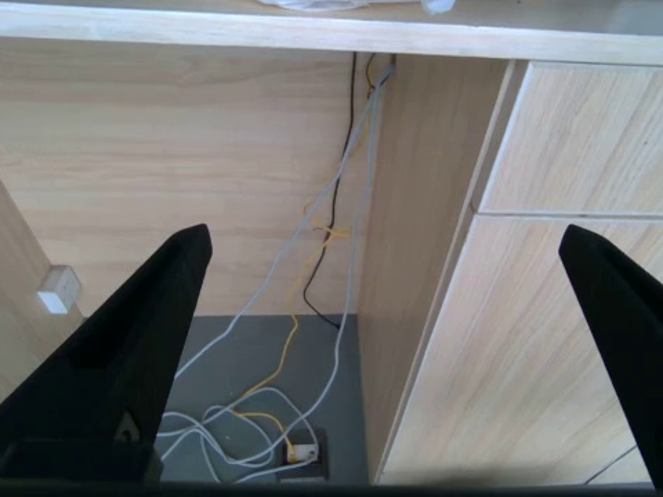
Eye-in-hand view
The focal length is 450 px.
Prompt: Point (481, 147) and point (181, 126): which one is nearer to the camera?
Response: I'd say point (481, 147).

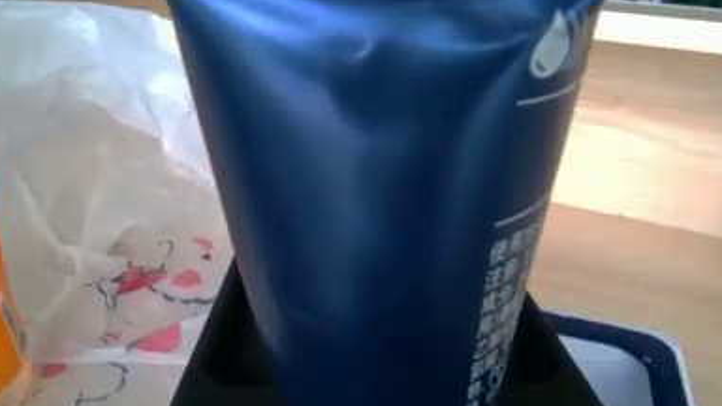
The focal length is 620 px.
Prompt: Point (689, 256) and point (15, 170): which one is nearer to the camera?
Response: I'd say point (15, 170).

